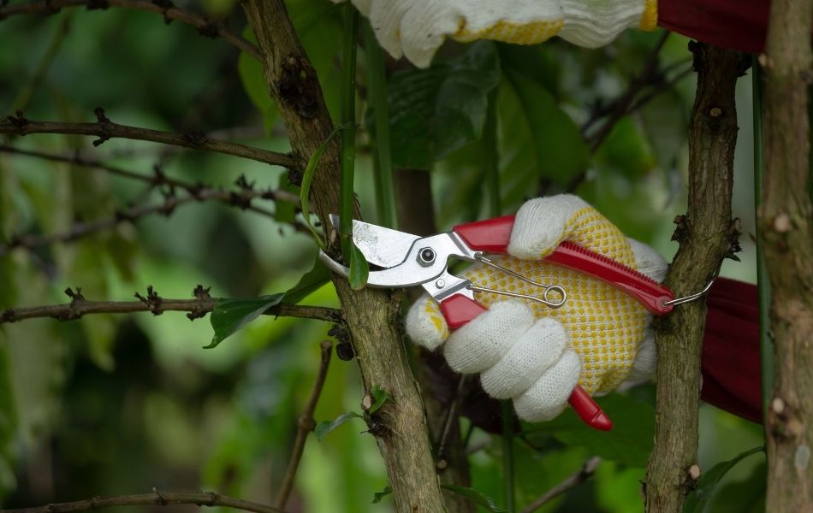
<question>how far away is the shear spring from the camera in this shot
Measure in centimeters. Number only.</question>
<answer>81.1</answer>
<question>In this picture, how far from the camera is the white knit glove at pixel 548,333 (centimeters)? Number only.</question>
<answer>80.3</answer>
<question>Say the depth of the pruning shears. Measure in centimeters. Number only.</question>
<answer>80.1</answer>
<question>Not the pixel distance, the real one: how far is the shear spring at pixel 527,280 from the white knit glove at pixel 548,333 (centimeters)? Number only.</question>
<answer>3.3</answer>
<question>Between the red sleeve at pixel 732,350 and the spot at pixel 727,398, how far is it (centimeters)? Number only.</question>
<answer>3.4</answer>
